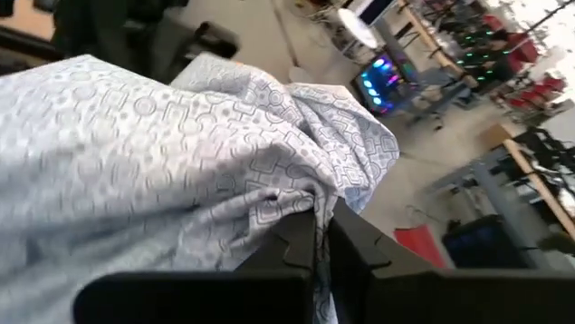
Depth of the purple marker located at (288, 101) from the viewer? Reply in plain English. The camera can't see the purple marker from here.
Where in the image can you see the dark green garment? I can't answer that: there isn't a dark green garment in the photo.
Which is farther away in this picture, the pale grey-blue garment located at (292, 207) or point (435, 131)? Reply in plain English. Point (435, 131) lies farther out.
